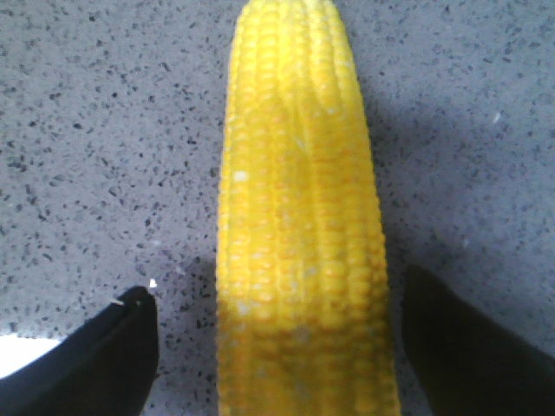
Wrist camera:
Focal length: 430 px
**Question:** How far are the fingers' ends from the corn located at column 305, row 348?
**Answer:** 0.014 m.

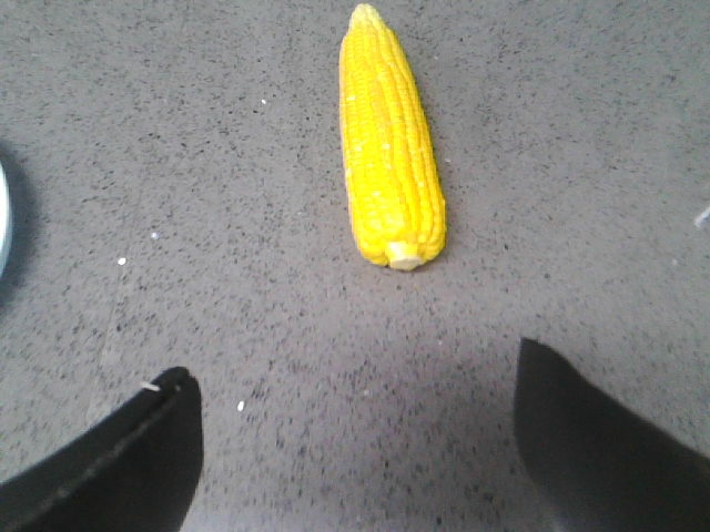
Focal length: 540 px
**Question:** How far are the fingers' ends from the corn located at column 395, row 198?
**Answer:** 0.167 m.

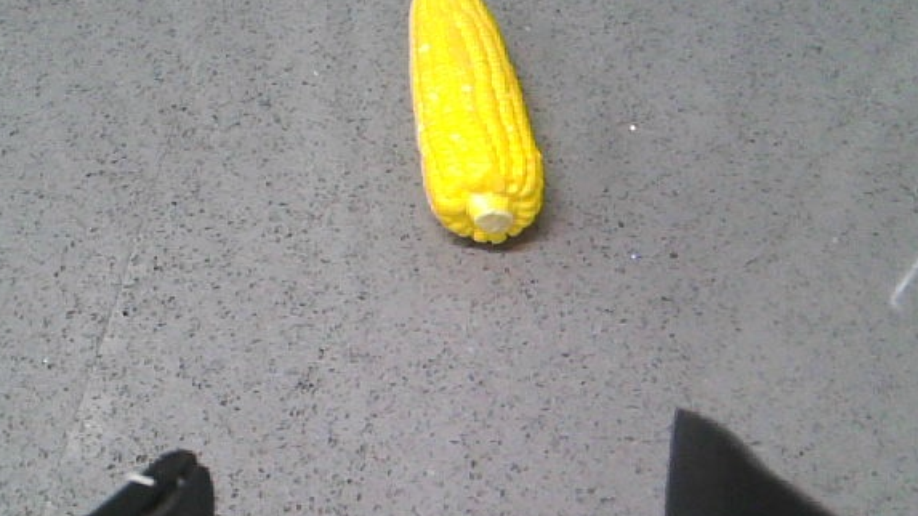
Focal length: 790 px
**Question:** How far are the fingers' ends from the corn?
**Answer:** 0.221 m.

